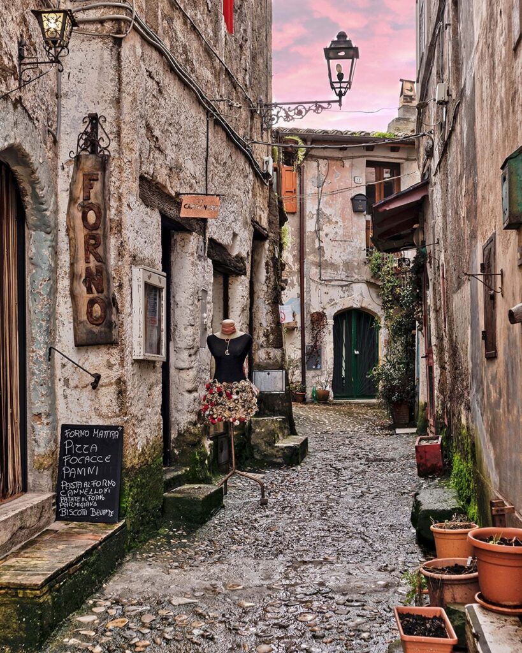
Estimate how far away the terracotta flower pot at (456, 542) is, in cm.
405.5
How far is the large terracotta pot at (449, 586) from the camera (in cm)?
352.3
